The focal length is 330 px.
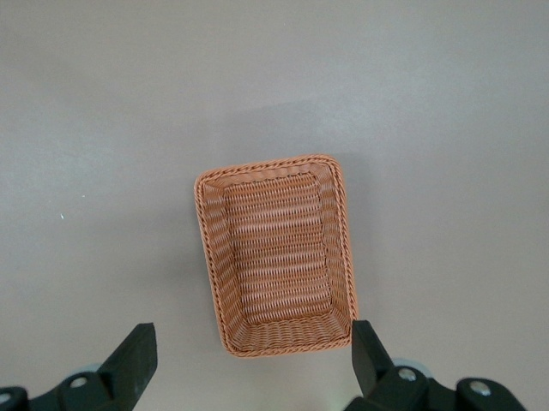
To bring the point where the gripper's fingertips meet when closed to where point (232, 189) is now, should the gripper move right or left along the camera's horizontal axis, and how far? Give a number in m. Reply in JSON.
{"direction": "left", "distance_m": 0.070}

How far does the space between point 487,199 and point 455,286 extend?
168mm

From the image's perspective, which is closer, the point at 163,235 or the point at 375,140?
the point at 375,140

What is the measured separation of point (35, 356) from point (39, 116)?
1.617 ft

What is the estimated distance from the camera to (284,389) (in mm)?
664

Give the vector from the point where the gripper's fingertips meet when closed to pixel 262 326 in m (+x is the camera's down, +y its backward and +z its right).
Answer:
(0.174, -0.480, -0.018)

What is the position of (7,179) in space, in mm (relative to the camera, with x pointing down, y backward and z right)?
(-53, -629, -515)

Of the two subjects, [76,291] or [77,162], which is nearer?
[77,162]

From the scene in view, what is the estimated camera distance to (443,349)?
2.077ft

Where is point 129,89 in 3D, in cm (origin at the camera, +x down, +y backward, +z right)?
(-21.0, -58.8, -26.2)

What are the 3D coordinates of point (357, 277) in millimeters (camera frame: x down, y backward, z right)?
(133, -620, 151)

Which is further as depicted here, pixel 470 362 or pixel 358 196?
pixel 470 362

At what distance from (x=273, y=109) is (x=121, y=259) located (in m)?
0.406

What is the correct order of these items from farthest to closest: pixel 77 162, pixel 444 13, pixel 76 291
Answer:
1. pixel 76 291
2. pixel 77 162
3. pixel 444 13

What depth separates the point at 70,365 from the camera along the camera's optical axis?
2.255 ft

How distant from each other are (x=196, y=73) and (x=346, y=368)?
623 millimetres

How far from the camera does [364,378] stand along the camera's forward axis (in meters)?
0.127

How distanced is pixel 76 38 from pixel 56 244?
1.266 feet

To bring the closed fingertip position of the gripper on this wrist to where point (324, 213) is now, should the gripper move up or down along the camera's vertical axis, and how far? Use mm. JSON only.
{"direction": "up", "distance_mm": 48}

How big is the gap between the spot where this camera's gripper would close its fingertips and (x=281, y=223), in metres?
0.447

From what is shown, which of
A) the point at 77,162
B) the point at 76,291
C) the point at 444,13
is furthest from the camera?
the point at 76,291

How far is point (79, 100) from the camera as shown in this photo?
0.597m

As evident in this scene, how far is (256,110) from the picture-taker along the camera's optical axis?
581mm

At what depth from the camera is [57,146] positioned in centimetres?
61.3

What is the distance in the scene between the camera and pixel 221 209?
60.8 centimetres

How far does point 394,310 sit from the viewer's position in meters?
0.626

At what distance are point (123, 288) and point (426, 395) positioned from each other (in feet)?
2.172
